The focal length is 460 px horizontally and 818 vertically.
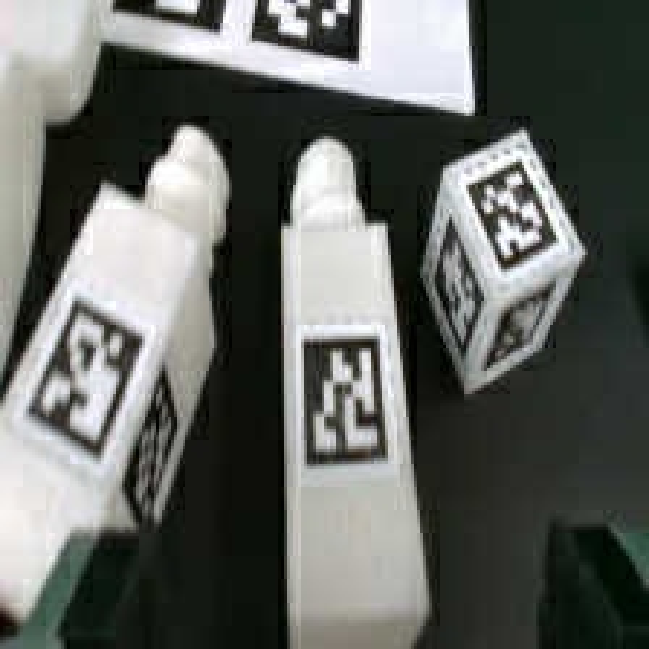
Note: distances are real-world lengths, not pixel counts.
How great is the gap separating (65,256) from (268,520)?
0.293 ft

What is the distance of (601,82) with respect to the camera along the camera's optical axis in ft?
0.68

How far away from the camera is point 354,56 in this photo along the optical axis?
201 millimetres

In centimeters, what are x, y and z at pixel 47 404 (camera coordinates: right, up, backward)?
(-6.6, -1.1, -10.8)

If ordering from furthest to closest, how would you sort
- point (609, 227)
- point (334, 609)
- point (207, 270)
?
point (609, 227) → point (207, 270) → point (334, 609)

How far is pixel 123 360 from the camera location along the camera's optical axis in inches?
4.47

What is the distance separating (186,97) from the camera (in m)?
0.19

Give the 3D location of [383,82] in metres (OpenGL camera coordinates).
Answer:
(0.023, 0.057, -0.197)

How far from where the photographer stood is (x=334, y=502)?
0.10m

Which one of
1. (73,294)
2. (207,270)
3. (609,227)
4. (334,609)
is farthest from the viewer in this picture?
(609,227)

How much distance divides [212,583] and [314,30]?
0.460 feet

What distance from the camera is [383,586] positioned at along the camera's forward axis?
0.10 meters

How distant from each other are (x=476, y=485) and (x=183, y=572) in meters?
0.09

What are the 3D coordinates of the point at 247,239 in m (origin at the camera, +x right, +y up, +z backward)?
(-0.029, 0.016, -0.165)

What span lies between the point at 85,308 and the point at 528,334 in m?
0.13

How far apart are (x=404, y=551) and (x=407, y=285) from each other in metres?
0.07

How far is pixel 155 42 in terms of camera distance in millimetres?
195

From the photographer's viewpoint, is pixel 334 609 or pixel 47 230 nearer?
pixel 334 609

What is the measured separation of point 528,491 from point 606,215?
82 mm

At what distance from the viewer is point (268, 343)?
0.499ft

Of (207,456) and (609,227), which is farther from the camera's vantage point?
(609,227)

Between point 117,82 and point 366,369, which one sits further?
point 117,82

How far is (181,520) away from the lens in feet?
0.43
